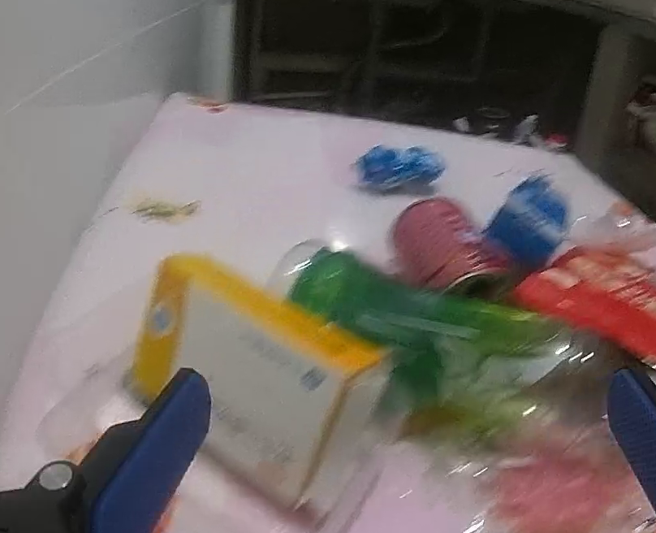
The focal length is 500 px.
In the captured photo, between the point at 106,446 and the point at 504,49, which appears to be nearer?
the point at 106,446

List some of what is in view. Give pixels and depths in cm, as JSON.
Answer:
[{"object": "green bottle", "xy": [408, 320], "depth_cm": 23.7}, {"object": "yellow-and-white box", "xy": [254, 369], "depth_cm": 20.5}, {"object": "pink table", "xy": [278, 174], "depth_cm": 51.1}]

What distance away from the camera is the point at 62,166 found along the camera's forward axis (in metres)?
0.403

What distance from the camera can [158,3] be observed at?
633mm

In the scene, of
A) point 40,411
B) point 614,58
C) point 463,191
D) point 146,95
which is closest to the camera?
point 40,411

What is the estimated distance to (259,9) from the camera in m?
1.504

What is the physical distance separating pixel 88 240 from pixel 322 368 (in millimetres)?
292

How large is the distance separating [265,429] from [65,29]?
0.376m

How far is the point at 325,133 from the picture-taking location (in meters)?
0.605

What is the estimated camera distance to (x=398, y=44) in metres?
1.476

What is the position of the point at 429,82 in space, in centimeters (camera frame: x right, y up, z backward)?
(32.3, 60.3, -153.0)

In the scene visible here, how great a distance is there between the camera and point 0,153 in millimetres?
295

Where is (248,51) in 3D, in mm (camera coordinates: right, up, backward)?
(-276, 686, -1502)

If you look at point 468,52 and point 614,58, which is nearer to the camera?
point 614,58

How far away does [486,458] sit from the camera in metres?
0.224

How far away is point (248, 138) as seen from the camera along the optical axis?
23.19 inches

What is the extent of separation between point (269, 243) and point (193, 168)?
0.168m

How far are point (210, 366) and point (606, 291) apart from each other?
0.746 feet
